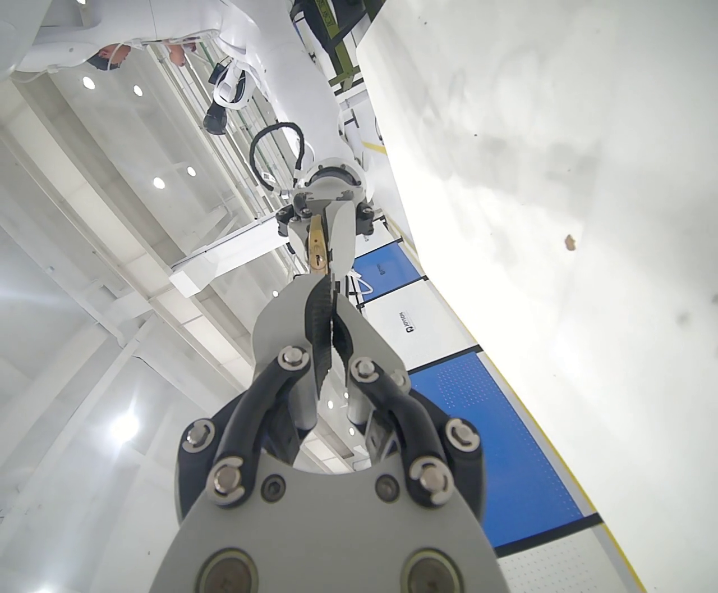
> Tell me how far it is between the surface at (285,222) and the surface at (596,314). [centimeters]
26.6 centimeters
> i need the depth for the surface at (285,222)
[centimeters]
23.5 centimeters
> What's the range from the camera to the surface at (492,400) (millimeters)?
2170 millimeters
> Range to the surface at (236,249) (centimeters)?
421.5 centimeters
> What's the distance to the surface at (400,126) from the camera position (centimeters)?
48.6 centimeters
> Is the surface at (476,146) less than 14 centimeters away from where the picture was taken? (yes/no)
no
